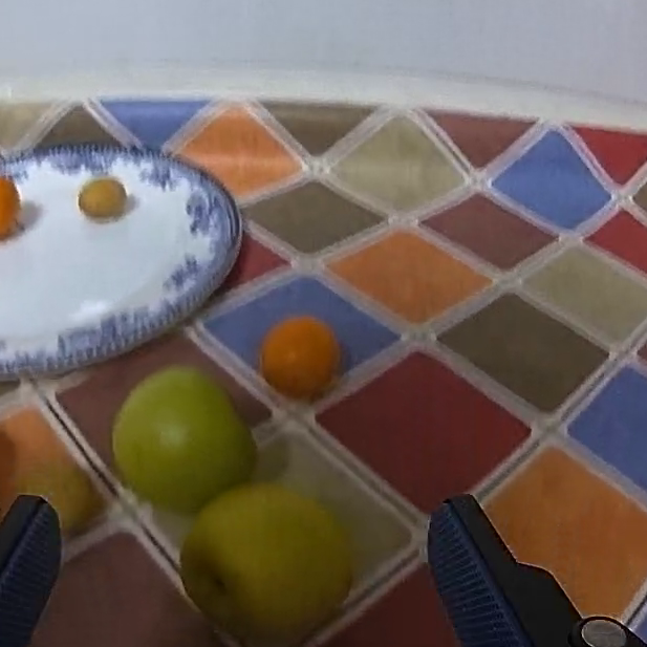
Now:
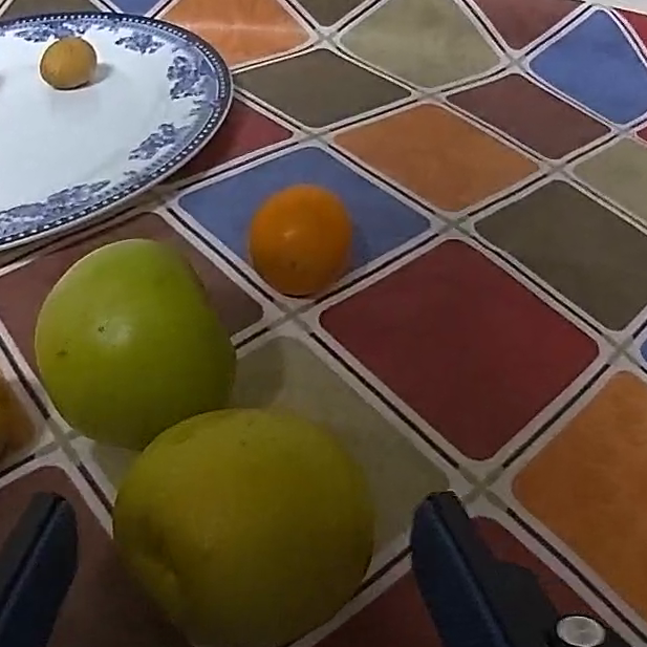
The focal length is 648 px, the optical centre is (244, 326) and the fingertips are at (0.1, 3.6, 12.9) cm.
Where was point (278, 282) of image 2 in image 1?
[282, 389]
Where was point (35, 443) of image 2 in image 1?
[107, 513]
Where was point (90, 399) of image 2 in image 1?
[158, 481]
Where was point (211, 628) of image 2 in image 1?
[246, 632]
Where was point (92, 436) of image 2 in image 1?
[156, 506]
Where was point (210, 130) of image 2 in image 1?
[226, 266]
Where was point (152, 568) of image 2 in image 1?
[207, 590]
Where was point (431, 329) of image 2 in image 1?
[401, 422]
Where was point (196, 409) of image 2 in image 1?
[230, 485]
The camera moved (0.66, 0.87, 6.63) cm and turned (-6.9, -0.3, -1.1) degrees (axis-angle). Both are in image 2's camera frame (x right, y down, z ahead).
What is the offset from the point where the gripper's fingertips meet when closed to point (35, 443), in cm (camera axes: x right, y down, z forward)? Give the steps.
Same point in image 1: (107, 513)
Lens distortion: small
Corrected for the turn = (107, 513) rotated by (6.9, 0.3, 1.1) degrees = (111, 428)
Disparity in x = 111 - 35 = 76 px
Pixels from centre = 111 - 244 = -133 px
Depth = (focal length · move right - pixels from centre · move ahead) / disparity = (648 · 0.66 - (-133) · 6.63) / 76 = (427.68 - (-881.79)) / 76 = 1309.47 / 76 = 17.2 cm
Right of the camera ≈ -5.9 cm
Down from the camera ≈ 3.3 cm
Offset = (right, down, depth) - fingertips = (-5.9, 3.3, 17.2) - (0.1, 3.6, 12.9) = (-6.0, -0.3, 4.3) cm
Between the fingers? no
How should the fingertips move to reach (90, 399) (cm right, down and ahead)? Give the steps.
Same point in image 1: (158, 481)
Lens distortion: small
Corrected for the turn = (158, 481) rotated by (6.9, 0.3, 1.1) degrees = (161, 399)
Disparity in x = 161 - 90 = 71 px
Pixels from centre = 161 - 244 = -83 px
Depth = (focal length · move right - pixels from centre · move ahead) / disparity = (648 · 0.66 - (-83) · 6.63) / 71 = (427.68 - (-550.29)) / 71 = 977.97 / 71 = 13.8 cm
Right of the camera = (x - centre x) · depth / focal length = (90 - 244) · 13.8 / 648 = -3.3 cm
Down from the camera = (y - centre y) · depth / focal length = (399 - 326) · 13.8 / 648 = 1.6 cm
Offset = (right, down, depth) - fingertips = (-3.3, 1.6, 13.8) - (0.1, 3.6, 12.9) = (-3.4, -2.0, 0.9) cm
Between the fingers? maybe
